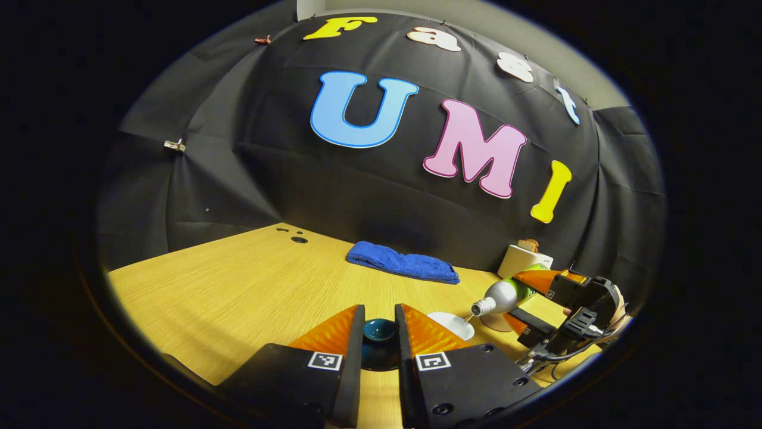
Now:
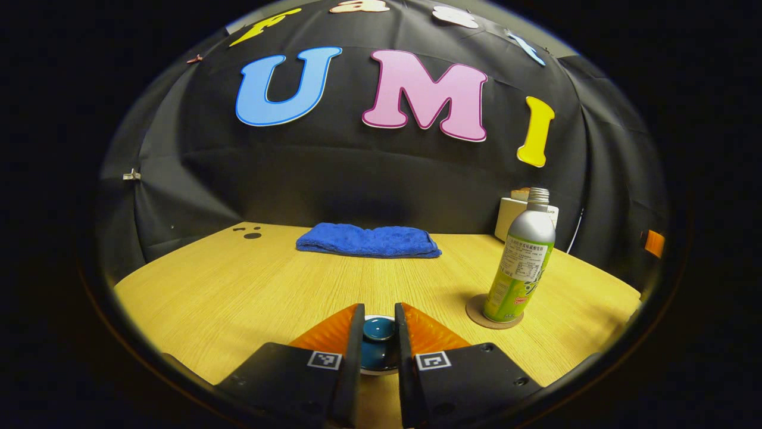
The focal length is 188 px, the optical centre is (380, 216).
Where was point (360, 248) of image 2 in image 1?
[402, 269]
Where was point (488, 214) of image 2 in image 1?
[495, 256]
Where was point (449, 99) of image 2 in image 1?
[492, 158]
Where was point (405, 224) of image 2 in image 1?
[431, 254]
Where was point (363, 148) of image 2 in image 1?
[416, 187]
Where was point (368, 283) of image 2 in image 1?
[412, 299]
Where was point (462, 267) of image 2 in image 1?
[473, 294]
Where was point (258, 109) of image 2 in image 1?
[333, 126]
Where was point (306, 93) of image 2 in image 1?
[382, 126]
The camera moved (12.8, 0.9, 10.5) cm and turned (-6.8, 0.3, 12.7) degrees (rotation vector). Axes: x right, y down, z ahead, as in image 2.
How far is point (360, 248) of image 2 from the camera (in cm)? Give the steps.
In image 1: (402, 269)
Lens distortion: too large to triangulate
Depth by eye ~ 40.9 cm
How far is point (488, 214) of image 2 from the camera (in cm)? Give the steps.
In image 1: (495, 256)
Lens distortion: too large to triangulate
Depth by eye ~ 58.3 cm
